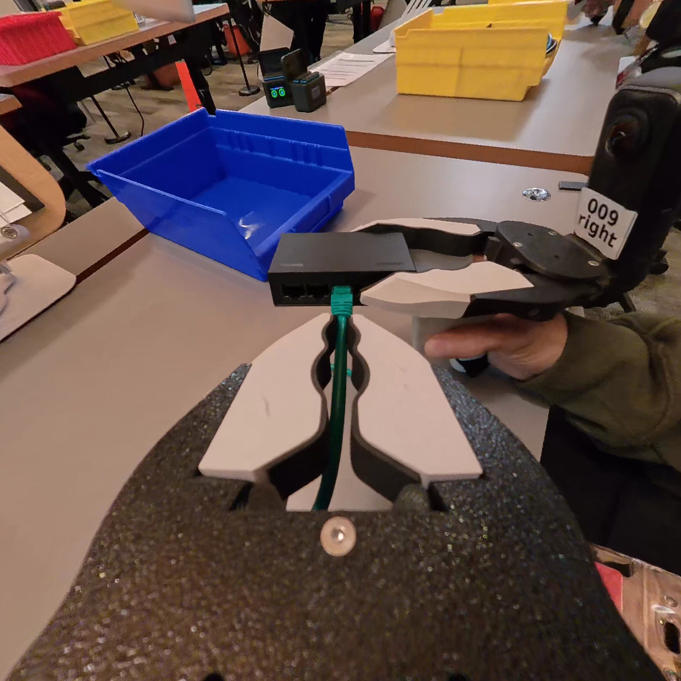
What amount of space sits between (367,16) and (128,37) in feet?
9.947

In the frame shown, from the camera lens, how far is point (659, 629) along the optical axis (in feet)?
0.594

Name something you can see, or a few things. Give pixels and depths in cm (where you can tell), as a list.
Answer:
- black switch (337, 267): 15.9 cm
- table (110, 368): 31.5 cm
- green ethernet cord (337, 405)

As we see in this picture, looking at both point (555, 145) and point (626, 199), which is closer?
point (626, 199)

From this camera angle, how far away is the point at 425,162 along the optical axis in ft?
1.624

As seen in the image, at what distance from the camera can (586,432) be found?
214 mm

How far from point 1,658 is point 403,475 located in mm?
319

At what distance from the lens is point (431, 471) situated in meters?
0.063

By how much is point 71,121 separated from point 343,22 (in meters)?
4.630

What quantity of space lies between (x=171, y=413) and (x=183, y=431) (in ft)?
0.799

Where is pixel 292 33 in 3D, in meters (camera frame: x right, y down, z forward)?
(-0.432, -2.738, 2.551)

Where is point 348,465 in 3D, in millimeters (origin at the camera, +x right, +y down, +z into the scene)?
(7, 101, 231)

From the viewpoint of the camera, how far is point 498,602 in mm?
42

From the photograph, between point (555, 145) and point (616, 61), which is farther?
point (616, 61)

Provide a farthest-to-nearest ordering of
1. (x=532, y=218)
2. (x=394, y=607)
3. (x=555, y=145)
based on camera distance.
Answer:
(x=555, y=145), (x=532, y=218), (x=394, y=607)

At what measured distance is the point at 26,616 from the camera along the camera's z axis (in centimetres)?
19.8

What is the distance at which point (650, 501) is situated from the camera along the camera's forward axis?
22.0 cm

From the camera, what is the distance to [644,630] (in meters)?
0.183
